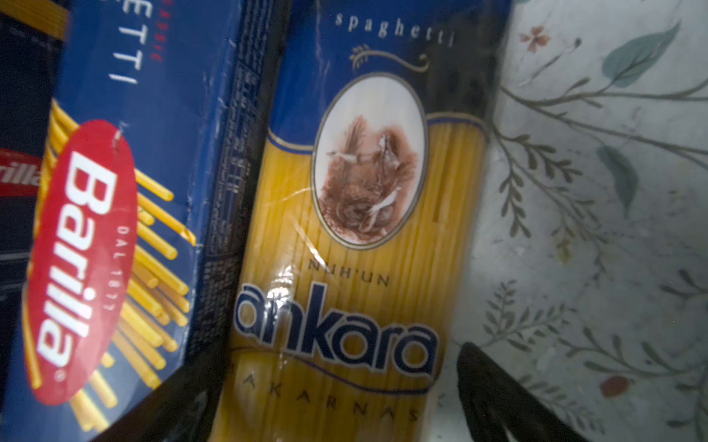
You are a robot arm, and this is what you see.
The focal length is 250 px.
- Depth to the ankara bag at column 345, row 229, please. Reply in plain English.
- Roughly 8.5 cm.
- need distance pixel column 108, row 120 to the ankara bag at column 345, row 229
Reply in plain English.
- roughly 8.2 cm
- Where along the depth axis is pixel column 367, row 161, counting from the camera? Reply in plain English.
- Around 8.5 cm.
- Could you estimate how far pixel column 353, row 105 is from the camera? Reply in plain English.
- Maybe 8.5 cm.
